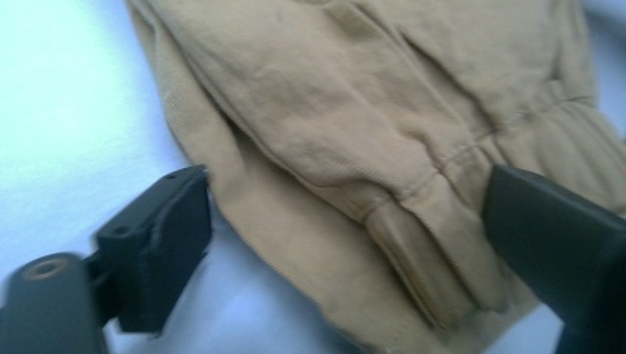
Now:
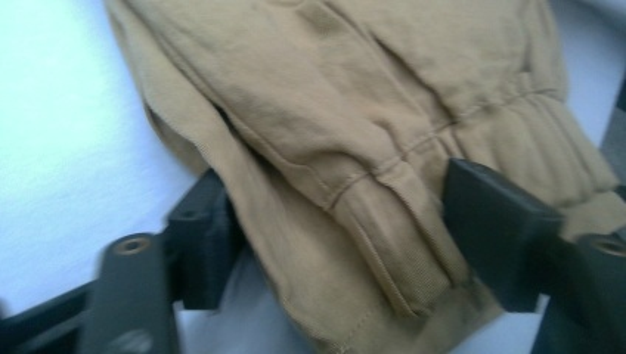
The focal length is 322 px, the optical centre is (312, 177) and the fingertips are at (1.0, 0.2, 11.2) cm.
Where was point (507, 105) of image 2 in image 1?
[543, 113]
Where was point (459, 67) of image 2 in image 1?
[500, 73]
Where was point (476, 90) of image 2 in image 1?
[517, 98]
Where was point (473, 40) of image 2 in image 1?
[512, 45]
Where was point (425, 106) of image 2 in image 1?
[465, 114]
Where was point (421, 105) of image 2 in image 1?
[460, 113]
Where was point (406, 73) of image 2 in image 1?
[444, 78]
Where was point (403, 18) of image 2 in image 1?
[441, 20]
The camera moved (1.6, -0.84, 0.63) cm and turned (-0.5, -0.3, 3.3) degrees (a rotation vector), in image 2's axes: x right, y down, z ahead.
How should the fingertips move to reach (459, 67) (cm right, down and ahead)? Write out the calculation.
Same point in image 1: (500, 73)
Lens distortion: small
With the camera's turn undone = (500, 73) rotated by (0.5, 0.3, -3.3) degrees = (496, 59)
Shift in x = 496 - 459 = 37 px
Pixels from centre = 496 - 312 = 184 px
Depth = (focal length * move right - pixels from centre * move ahead) / shift = (322 * 1.6 - 184 * 0.63) / 37 = (515.2 - 115.92) / 37 = 399.28 / 37 = 10.8 cm
Right of the camera = (x - centre x) * depth / focal length = (459 - 312) * 10.8 / 322 = 4.9 cm
Down from the camera = (y - centre y) * depth / focal length = (67 - 177) * 10.8 / 322 = -3.7 cm
From the fingertips = (right, down, depth) - fingertips = (4.9, -3.7, 10.8) - (1.0, 0.2, 11.2) = (3.9, -3.9, -0.4) cm
Would the fingertips close on that exact spot? no
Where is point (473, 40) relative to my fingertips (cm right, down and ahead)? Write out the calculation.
Same point in image 1: (512, 45)
Lens distortion: small
With the camera's turn undone = (512, 45) rotated by (0.5, 0.3, -3.3) degrees = (507, 30)
Shift in x = 507 - 473 = 34 px
Pixels from centre = 507 - 312 = 195 px
Depth = (focal length * move right - pixels from centre * move ahead) / shift = (322 * 1.6 - 195 * 0.63) / 34 = (515.2 - 122.85) / 34 = 392.35 / 34 = 11.5 cm
Right of the camera = (x - centre x) * depth / focal length = (473 - 312) * 11.5 / 322 = 5.8 cm
Down from the camera = (y - centre y) * depth / focal length = (40 - 177) * 11.5 / 322 = -4.9 cm
From the fingertips = (right, down, depth) - fingertips = (5.8, -4.9, 11.5) - (1.0, 0.2, 11.2) = (4.8, -5.1, 0.3) cm
Would the fingertips close on that exact spot? no
